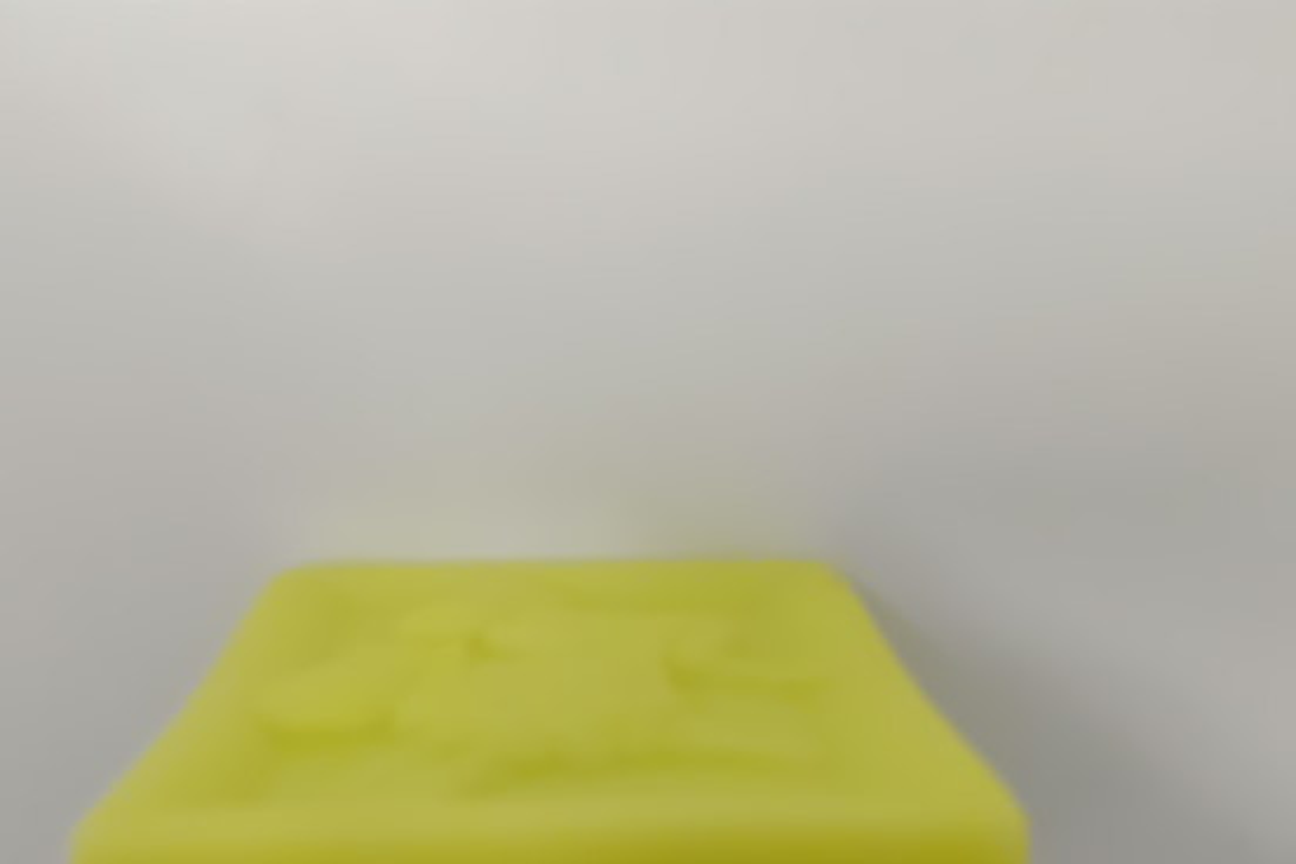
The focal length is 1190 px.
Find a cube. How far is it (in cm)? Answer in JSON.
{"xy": [494, 844], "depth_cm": 7.3}
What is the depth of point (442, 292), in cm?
10.7
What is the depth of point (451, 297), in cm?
10.7
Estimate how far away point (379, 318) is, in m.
0.11
